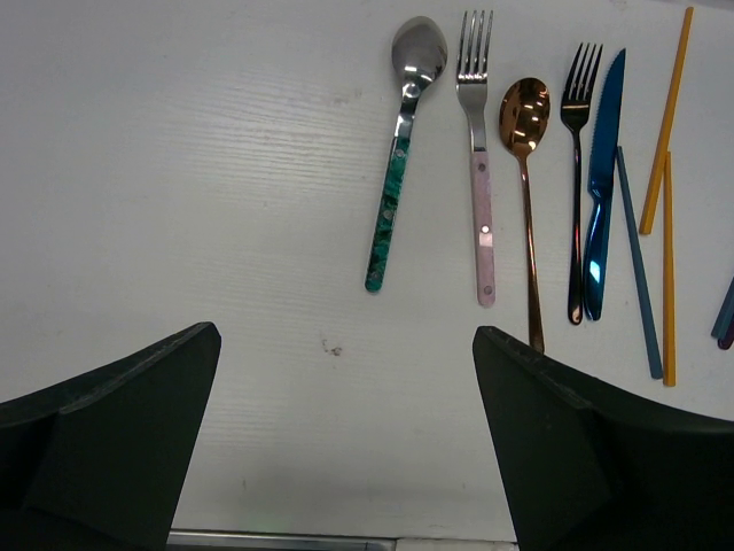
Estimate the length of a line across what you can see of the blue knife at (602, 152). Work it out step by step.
True size ~ 20.1 cm
Endpoints: (588, 317), (611, 63)
Size in pixels = sqrt((611 - 588)**2 + (317 - 63)**2) = 255 px
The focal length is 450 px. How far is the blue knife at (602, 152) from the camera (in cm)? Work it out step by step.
Depth = focal length * true size / size in pixels = 450 * 20.1 / 255 = 35.5 cm
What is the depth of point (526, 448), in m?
0.104
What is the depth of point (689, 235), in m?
0.357
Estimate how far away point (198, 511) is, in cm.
32.3
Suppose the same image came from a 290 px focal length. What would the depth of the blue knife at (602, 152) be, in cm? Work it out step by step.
Depth = focal length * true size / size in pixels = 290 * 20.1 / 255 = 22.9 cm
